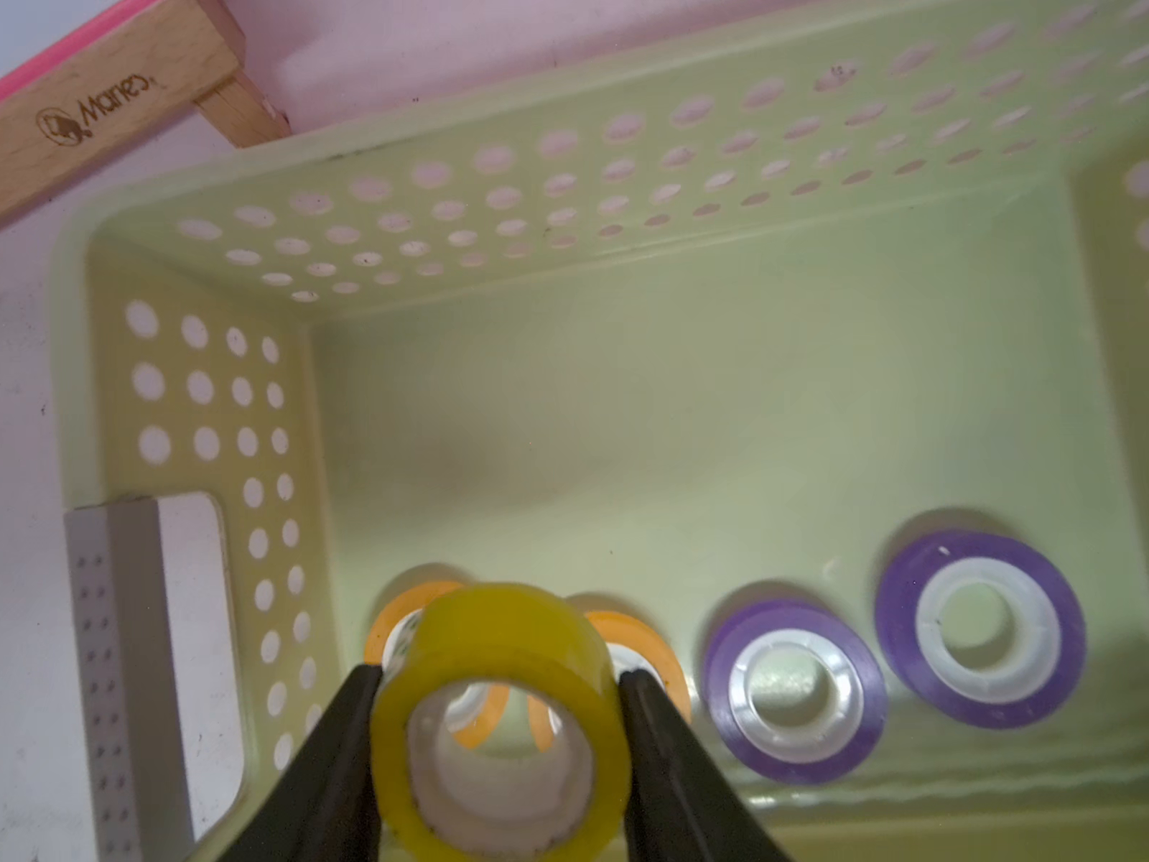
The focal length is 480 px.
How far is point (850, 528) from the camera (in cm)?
16.1
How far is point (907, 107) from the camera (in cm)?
11.6
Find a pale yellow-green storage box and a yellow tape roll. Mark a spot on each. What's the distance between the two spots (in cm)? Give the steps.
Pale yellow-green storage box: pixel (620, 327), depth ≈ 17.2 cm
Yellow tape roll: pixel (467, 806), depth ≈ 8.7 cm
Difference in the image plane ≈ 10.8 cm
Depth difference = 17.2 - 8.7 = 8.5 cm
Distance = sqrt(difference in the image plane^2 + depth difference^2) = sqrt(10.8^2 + 8.5^2) = 13.7 cm
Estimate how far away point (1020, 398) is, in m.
0.15
